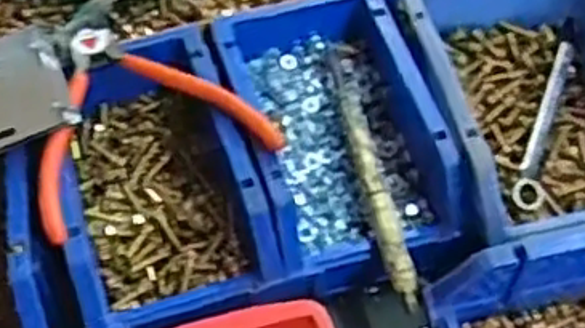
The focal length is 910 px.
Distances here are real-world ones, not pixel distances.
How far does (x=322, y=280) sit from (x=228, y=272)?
0.165 feet

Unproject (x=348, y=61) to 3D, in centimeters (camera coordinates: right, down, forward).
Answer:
(3.3, -6.1, 53.9)

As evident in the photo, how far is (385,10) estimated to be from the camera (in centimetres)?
52.1

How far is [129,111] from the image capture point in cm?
53.5

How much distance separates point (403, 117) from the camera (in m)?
0.513

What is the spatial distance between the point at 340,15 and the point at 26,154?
0.208 meters

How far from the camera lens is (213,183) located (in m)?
0.502

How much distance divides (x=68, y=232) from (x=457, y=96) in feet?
0.690

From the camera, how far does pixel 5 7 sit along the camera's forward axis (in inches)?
23.72

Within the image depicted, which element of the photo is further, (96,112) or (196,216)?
(96,112)

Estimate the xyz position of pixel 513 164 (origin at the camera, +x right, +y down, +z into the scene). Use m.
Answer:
(0.123, 0.000, 0.514)

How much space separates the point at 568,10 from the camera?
0.557m

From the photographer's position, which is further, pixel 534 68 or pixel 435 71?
pixel 534 68

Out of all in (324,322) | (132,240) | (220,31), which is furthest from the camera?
(220,31)

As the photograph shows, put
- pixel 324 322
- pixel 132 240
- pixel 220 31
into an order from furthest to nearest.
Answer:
pixel 220 31 → pixel 132 240 → pixel 324 322

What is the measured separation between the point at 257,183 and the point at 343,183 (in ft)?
0.225

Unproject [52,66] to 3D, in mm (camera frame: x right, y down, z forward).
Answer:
(-128, -52, 482)

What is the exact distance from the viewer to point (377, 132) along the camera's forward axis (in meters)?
0.522

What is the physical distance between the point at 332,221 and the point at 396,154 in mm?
56

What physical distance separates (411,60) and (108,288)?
0.663ft

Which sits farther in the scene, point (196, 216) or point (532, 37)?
point (532, 37)

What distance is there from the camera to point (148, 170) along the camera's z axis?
0.517 m

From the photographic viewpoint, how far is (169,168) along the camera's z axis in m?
0.515
